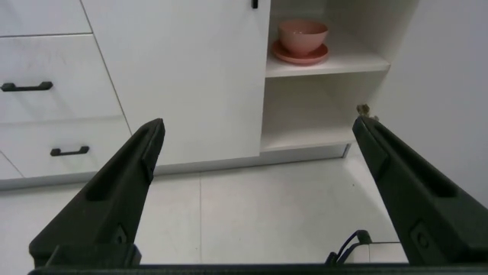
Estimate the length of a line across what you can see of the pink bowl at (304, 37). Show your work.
Actual size ≈ 12.7 cm
Edges: (279, 37), (325, 37)
Apparent size = 325 − 279 = 46 px
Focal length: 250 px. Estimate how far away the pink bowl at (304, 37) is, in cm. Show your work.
Distance from the camera = focal length × actual size / apparent size = 250 × 12.7 / 46 = 69.0 cm
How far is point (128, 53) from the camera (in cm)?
57.6
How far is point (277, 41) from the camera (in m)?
0.764
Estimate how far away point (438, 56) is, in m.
0.576
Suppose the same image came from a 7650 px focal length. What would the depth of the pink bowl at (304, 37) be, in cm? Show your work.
Distance from the camera = focal length × actual size / apparent size = 7650 × 12.7 / 46 = 2112.1 cm
